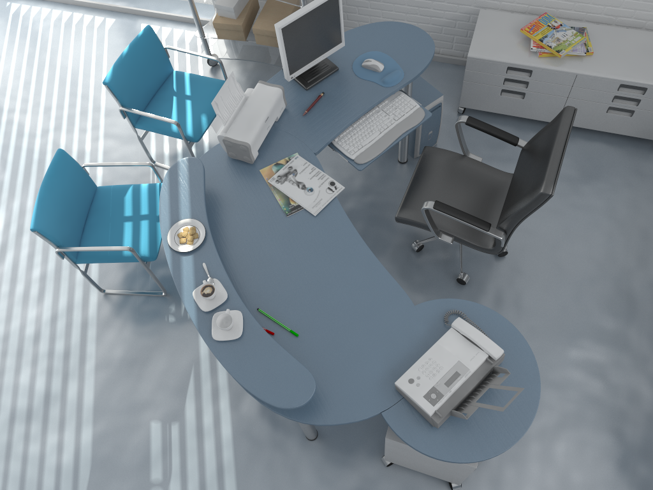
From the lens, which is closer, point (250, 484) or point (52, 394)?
point (250, 484)

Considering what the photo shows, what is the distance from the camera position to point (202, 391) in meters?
2.94

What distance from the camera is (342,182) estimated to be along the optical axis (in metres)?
3.52

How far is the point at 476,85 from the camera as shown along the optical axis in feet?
11.4

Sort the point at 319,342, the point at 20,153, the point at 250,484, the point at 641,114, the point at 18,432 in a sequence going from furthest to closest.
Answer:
the point at 20,153 > the point at 641,114 > the point at 18,432 > the point at 250,484 > the point at 319,342

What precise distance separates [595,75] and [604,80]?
58 mm

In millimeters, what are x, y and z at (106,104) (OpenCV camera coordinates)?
(-1559, -993, 4013)

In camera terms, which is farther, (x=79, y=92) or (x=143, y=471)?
(x=79, y=92)

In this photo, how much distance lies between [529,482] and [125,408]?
6.62ft

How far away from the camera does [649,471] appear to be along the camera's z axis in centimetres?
258

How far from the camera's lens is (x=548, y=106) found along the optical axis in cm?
343

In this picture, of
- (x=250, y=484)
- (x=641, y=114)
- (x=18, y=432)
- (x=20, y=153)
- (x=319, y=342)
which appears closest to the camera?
(x=319, y=342)

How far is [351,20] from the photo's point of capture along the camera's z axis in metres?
3.92

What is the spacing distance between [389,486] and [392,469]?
0.08m

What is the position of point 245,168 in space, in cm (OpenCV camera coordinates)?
(-38, -36, 267)

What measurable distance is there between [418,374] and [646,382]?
144 cm

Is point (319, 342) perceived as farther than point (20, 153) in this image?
No

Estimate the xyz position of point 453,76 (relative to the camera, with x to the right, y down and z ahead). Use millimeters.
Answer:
(870, -1150, 3869)

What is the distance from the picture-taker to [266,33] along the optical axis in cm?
365

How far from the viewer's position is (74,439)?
287 cm

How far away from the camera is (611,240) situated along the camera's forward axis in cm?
317

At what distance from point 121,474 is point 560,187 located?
113 inches

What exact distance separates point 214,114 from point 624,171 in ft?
8.11
